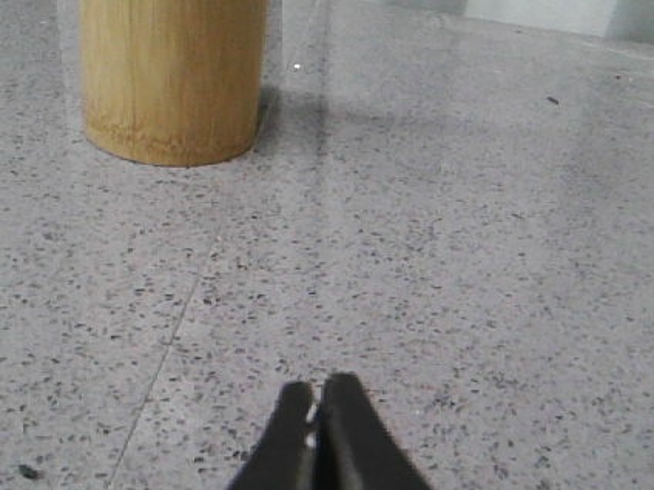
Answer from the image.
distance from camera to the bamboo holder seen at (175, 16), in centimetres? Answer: 29.2 centimetres or so.
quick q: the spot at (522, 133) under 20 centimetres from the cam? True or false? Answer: false
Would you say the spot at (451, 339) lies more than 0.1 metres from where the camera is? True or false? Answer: true
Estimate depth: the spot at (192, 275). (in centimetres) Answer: It's 25.9 centimetres away.
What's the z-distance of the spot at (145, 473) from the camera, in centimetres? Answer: About 18.6 centimetres from the camera.
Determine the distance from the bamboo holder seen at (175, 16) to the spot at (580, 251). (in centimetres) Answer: The distance is about 18.8 centimetres.
